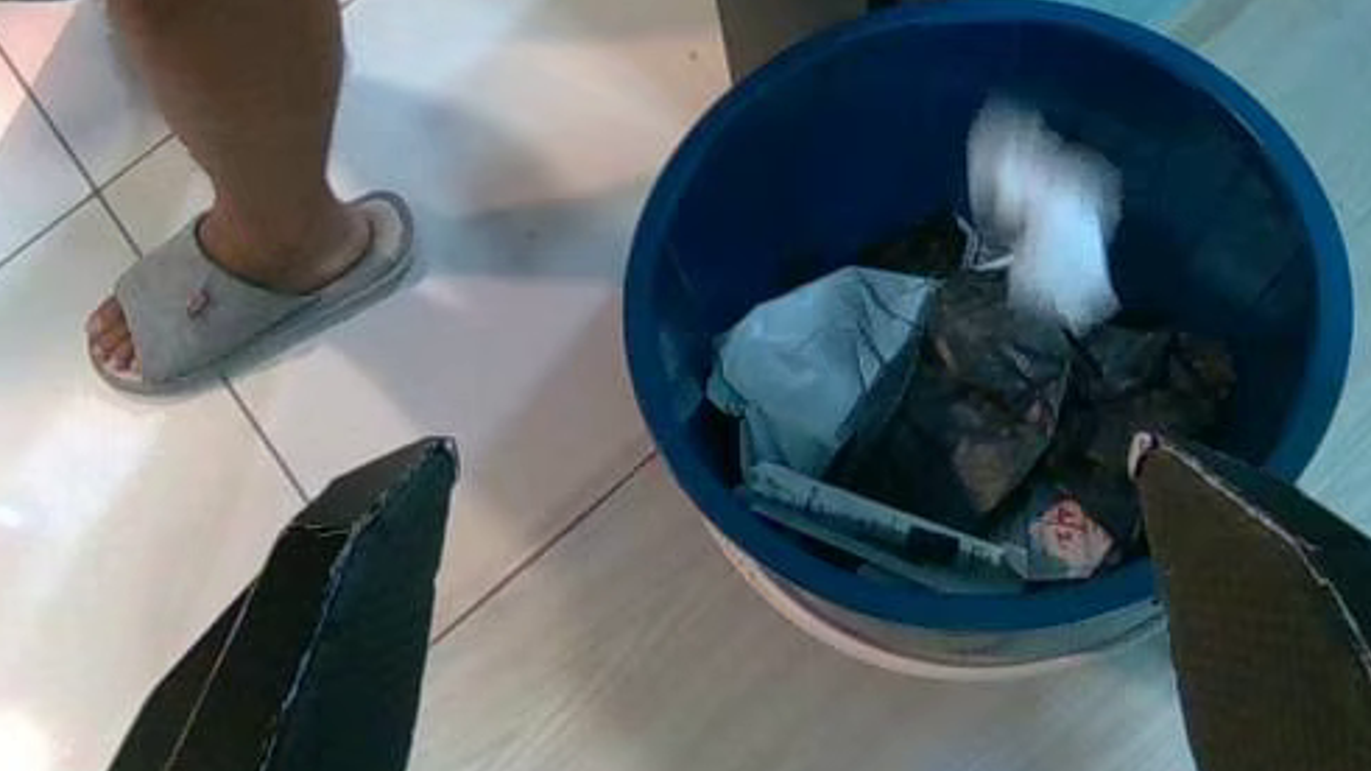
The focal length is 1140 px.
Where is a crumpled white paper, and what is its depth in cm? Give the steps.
Pixel: (1048, 208)
Edges: (1044, 115), (1044, 317)
Apparent size = 317 - 115 = 202 px
True size: about 10.1 cm
Distance from the camera = focal length * true size / apparent size = 1140 * 10.1 / 202 = 57.0 cm
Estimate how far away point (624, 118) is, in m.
0.863
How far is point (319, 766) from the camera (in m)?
0.077
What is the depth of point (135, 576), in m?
0.758
